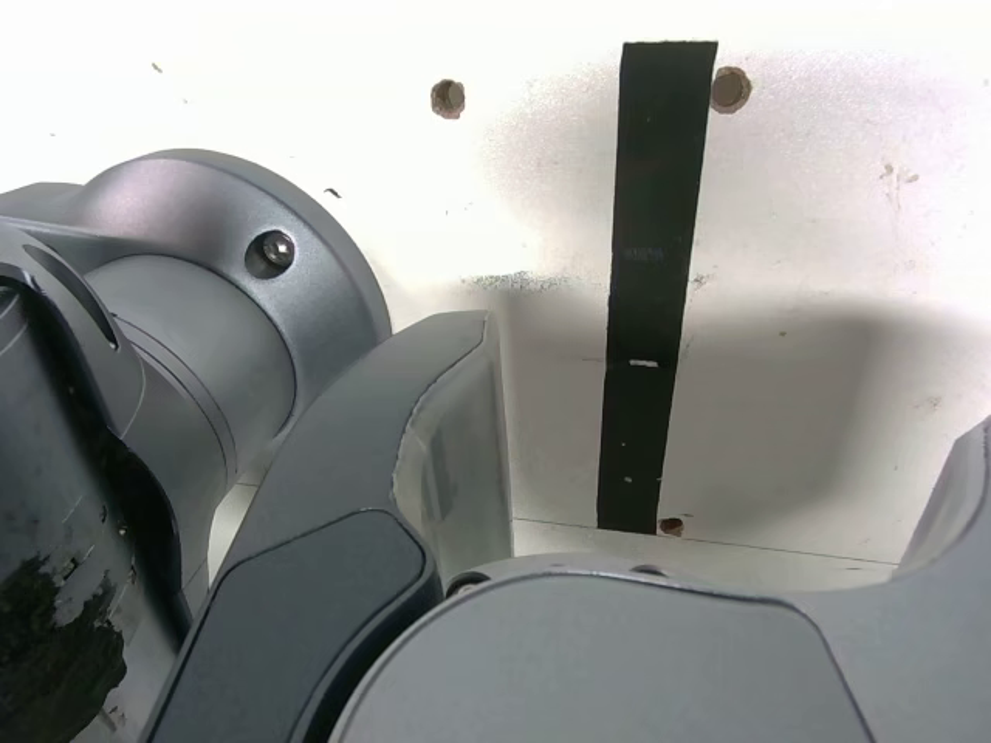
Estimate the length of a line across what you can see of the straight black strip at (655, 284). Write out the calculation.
Physical size ≈ 2.0 cm
Edge pixels: (610, 279), (687, 289)
Size in pixels = √((687 - 610)² + (289 - 279)²) = 78 px
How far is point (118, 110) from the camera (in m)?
0.162
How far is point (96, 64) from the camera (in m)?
0.157
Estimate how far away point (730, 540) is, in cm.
20.1
